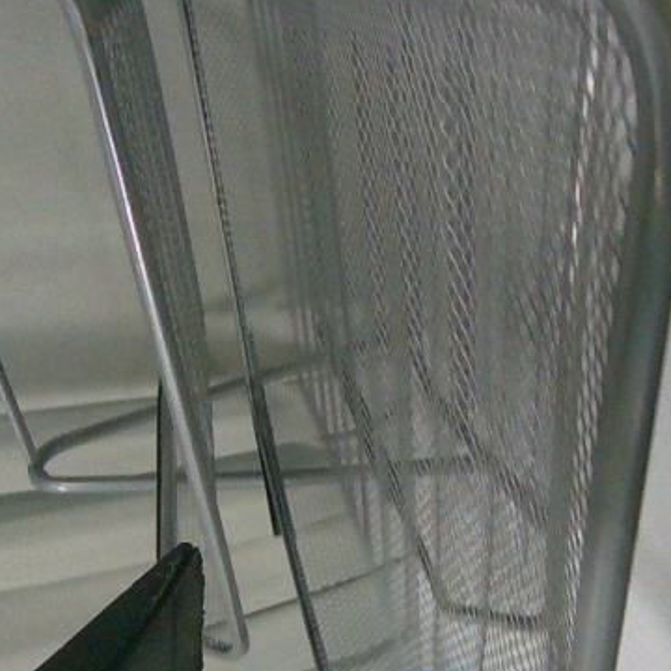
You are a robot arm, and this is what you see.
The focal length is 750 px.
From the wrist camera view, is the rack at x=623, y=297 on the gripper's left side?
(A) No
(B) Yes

A

